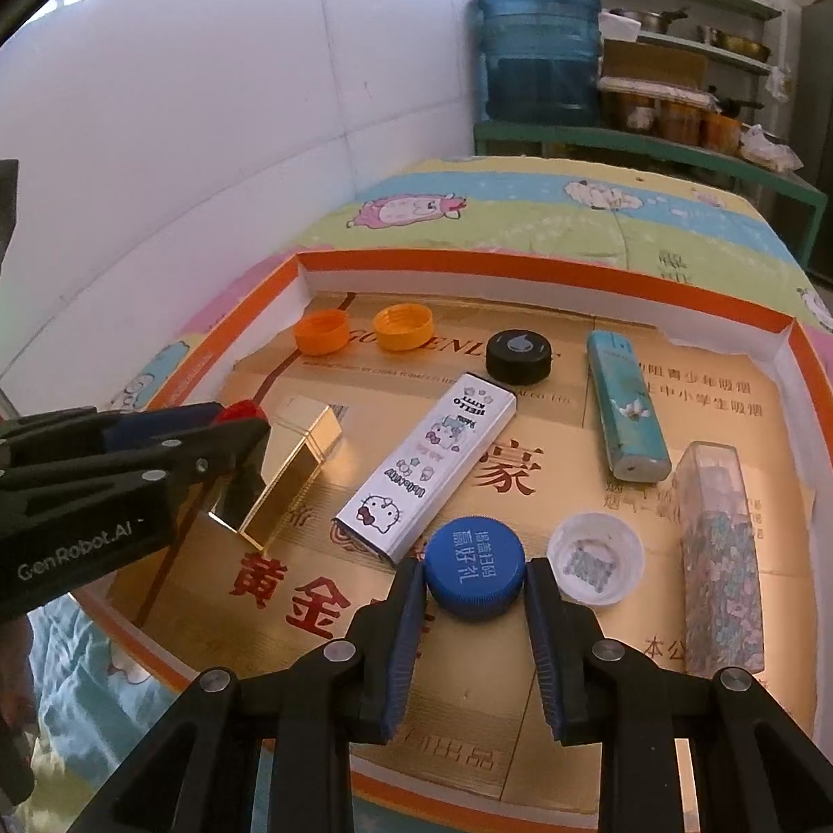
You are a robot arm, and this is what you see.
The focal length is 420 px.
For the blue bottle cap, the width is 2.8 cm.
From the look of it, the blue bottle cap is 11.8 cm from the camera.
